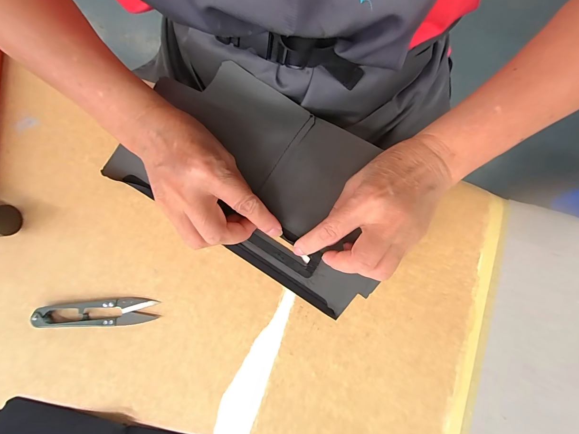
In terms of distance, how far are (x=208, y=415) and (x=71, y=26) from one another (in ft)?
1.132

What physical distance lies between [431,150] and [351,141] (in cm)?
8.2

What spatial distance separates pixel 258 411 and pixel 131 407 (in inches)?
4.23

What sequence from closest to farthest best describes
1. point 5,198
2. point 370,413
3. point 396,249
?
point 396,249, point 370,413, point 5,198

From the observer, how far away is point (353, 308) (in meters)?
0.259

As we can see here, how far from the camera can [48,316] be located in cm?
25.3

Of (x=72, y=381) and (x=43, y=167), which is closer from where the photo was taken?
(x=72, y=381)

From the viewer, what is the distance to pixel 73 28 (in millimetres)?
234

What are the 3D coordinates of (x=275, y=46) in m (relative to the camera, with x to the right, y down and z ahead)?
(-0.013, -0.162, 0.266)

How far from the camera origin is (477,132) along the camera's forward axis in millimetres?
226

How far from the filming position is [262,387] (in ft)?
0.807

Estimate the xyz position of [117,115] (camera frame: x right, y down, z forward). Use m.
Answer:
(-0.143, -0.085, 0.235)

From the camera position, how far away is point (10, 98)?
0.294m

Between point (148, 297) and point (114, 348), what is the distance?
0.051 metres

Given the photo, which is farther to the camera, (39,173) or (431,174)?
(39,173)

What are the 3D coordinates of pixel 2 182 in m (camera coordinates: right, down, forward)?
(-0.283, -0.035, 0.279)

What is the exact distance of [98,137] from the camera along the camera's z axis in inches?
11.22

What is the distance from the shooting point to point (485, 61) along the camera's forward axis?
0.374 m

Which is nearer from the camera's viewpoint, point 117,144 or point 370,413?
point 370,413

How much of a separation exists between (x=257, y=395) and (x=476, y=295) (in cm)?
21.5

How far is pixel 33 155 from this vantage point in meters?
0.284

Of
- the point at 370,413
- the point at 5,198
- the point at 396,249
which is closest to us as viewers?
the point at 396,249

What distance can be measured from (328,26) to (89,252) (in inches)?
11.36
